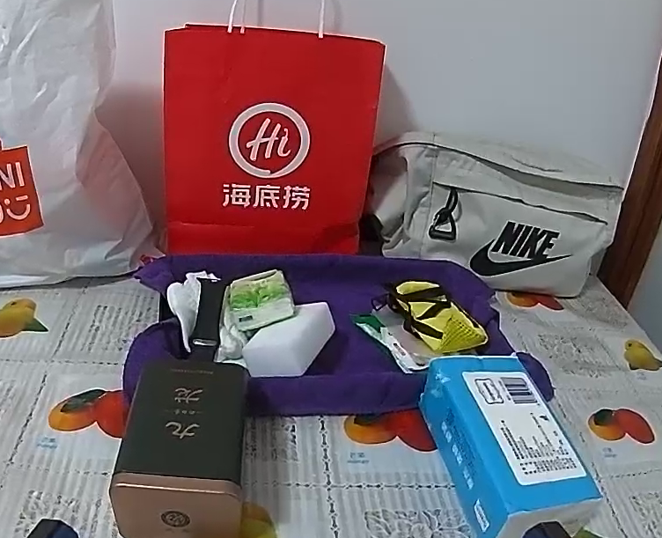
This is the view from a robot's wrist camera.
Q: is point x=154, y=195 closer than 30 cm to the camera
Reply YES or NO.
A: NO.
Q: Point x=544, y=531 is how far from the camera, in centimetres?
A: Approximately 9.6 cm.
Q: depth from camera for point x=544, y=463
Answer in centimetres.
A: Approximately 34.3 cm.
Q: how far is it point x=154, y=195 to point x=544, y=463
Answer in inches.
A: Approximately 21.8 in.
